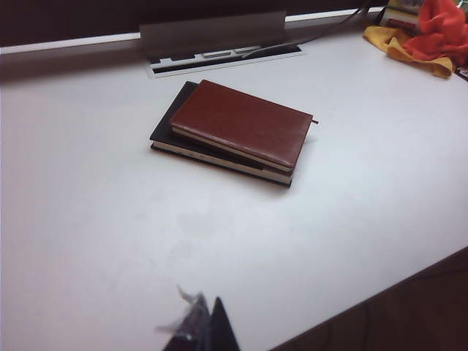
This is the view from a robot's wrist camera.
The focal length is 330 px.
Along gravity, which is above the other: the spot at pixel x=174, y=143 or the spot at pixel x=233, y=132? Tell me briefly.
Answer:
It's the spot at pixel x=233, y=132.
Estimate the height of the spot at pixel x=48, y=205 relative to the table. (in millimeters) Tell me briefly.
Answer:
It's 0 millimeters up.
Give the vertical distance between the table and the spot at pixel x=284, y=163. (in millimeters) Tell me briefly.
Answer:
Its height is 46 millimeters.
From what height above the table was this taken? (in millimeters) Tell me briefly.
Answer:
It's 422 millimeters up.
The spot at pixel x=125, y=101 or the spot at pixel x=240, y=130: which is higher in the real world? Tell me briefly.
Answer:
It's the spot at pixel x=240, y=130.
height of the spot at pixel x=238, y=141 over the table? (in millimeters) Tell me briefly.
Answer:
It's 47 millimeters up.
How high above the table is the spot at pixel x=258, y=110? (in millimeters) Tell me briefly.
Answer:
It's 45 millimeters up.
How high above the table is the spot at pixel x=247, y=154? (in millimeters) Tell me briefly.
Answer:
Its height is 40 millimeters.
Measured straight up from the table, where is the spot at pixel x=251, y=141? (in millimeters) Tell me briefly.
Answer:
It's 47 millimeters up.
